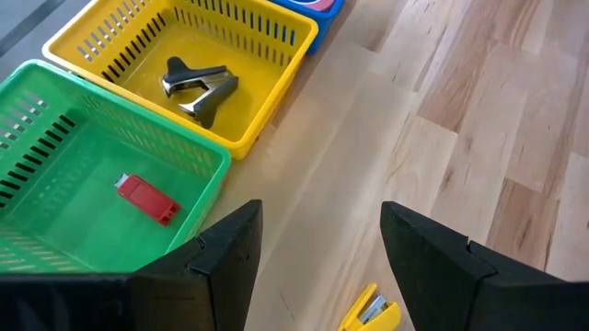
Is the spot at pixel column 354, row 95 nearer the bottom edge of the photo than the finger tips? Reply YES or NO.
NO.
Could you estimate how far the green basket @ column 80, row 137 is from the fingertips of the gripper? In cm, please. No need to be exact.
Roughly 22 cm.
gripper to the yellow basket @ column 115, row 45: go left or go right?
I'd say left.
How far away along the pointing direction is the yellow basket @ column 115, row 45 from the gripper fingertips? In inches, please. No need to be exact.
I'd say 6 in.
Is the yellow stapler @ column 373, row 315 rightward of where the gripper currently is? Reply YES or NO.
YES
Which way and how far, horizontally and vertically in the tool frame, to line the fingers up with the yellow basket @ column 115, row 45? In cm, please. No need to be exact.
You'd move 15 cm left and 7 cm up.
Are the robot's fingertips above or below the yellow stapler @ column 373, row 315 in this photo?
The robot's fingertips appear above the yellow stapler @ column 373, row 315 in the photo.
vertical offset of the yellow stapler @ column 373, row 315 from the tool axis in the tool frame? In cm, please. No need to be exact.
Go 10 cm down.
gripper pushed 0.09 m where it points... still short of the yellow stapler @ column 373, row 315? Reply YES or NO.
NO
